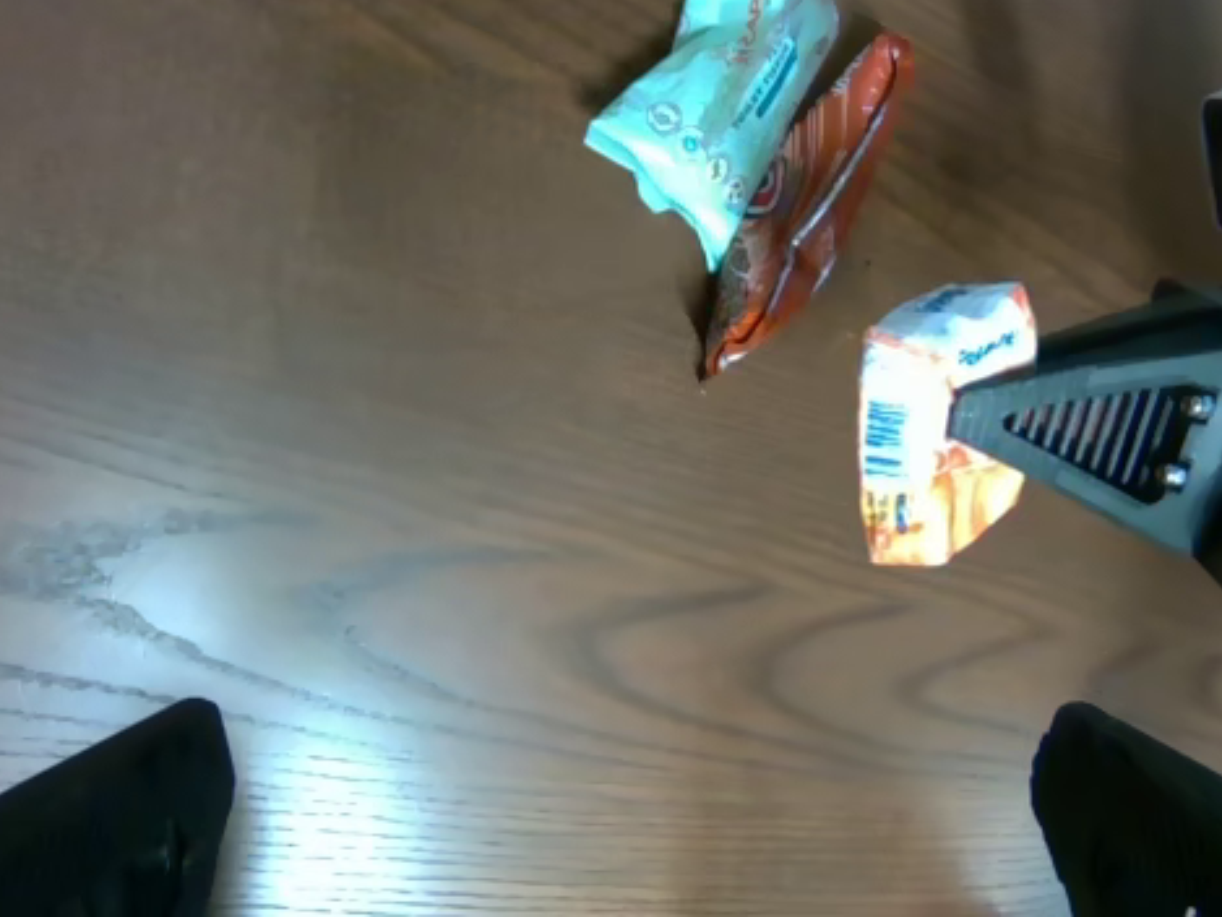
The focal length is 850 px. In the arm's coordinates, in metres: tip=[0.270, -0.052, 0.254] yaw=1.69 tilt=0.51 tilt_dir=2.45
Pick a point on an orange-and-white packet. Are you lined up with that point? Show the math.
Orange-and-white packet: at (954, 334)
Going straight down, the gripper lands at: (373, 462)
Offset right in the picture: about 0.132 m
Offset up in the picture: about 0.051 m
Picture right, in the arm's axes = (cos(yaw), sin(yaw)) = (cos(1.69), sin(1.69)) = (-0.119, 0.993)
Picture up, in the arm's axes = (-sin(yaw), cos(yaw)) = (-0.993, -0.119)
Move = offset right * picture right + offset up * picture up = 0.132 * (-0.119, 0.993) + 0.051 * (-0.993, -0.119) = (-0.066, 0.125) m
Target = tip + move = (0.270, -0.052) + (-0.066, 0.125) = (0.204, 0.073) m
Length of the move = sqrt((-0.066)^2 + 0.125^2) = 0.141 m
Lined up (within 0.02 m)? 0.141 >= 0.02, so no
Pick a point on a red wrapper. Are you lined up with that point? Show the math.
Red wrapper: at (806, 204)
Going straight down, the gripper lands at: (373, 462)
Offset right in the picture: about 0.179 m
Offset up in the picture: about 0.110 m
Picture right, in the arm's axes = (cos(yaw), sin(yaw)) = (cos(1.69), sin(1.69)) = (-0.119, 0.993)
Picture up, in the arm's axes = (-sin(yaw), cos(yaw)) = (-0.993, -0.119)
Move = offset right * picture right + offset up * picture up = 0.179 * (-0.119, 0.993) + 0.110 * (-0.993, -0.119) = (-0.131, 0.165) m
Target = tip + move = (0.270, -0.052) + (-0.131, 0.165) = (0.139, 0.113) m
Length of the move = sqrt((-0.131)^2 + 0.165^2) = 0.211 m
Lined up (within 0.02 m)? 0.211 >= 0.02, so no
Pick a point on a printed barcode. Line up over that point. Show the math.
Printed barcode: at (887, 412)
Going straight down, the gripper lands at: (373, 462)
Offset right in the picture: about 0.119 m
Offset up in the picture: about 0.030 m
Picture right, in the arm's axes = (cos(yaw), sin(yaw)) = (cos(1.69), sin(1.69)) = (-0.119, 0.993)
Picture up, in the arm's axes = (-sin(yaw), cos(yaw)) = (-0.993, -0.119)
Move = offset right * picture right + offset up * picture up = 0.119 * (-0.119, 0.993) + 0.030 * (-0.993, -0.119) = (-0.044, 0.115) m
Target = tip + move = (0.270, -0.052) + (-0.044, 0.115) = (0.226, 0.063) m
Length of the move = sqrt((-0.044)^2 + 0.115^2) = 0.123 m
Lined up already (within 0.02 m)? 0.123 >= 0.02, so no
